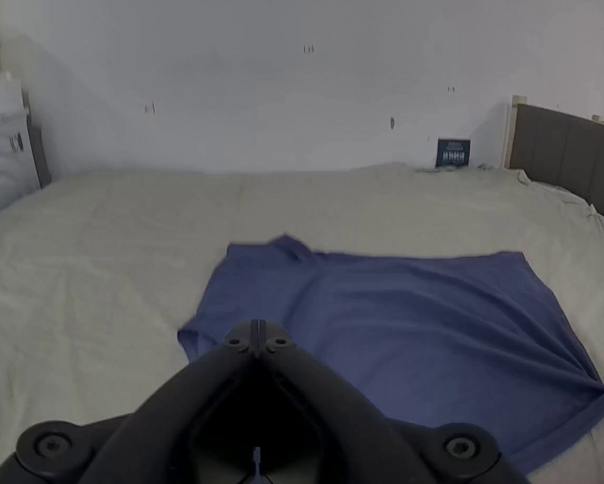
(1) In three-dimensional space, how far apart are the spot at pixel (x=165, y=226) and the spot at pixel (x=102, y=396)?
Solution: About 451 millimetres, straight-line.
(2) How far does the spot at pixel (x=272, y=97) lie from the point of view of this shot?
Solution: It's 1033 millimetres away.
(3) the camera and the spot at pixel (x=234, y=281) less than 900 millimetres apart? Write 1 for yes and 0 for no.
Solution: 1
(4) What depth would a depth sensor at the camera report for the spot at pixel (x=83, y=301)?
Solution: The depth is 414 millimetres.
(5) What's the spatial distance between the spot at pixel (x=272, y=97) and the spot at pixel (x=234, y=281)?
Solution: My estimate is 818 millimetres.
(6) Which has the larger distance to the camera, the spot at pixel (x=360, y=178) or the spot at pixel (x=102, y=396)?
Solution: The spot at pixel (x=360, y=178) is further away.
(7) distance the spot at pixel (x=108, y=225) and the spot at pixel (x=83, y=301)
Solution: I get 299 millimetres.
(8) Could you estimate how far the spot at pixel (x=165, y=226) is from the camera?
Solution: Approximately 661 millimetres.
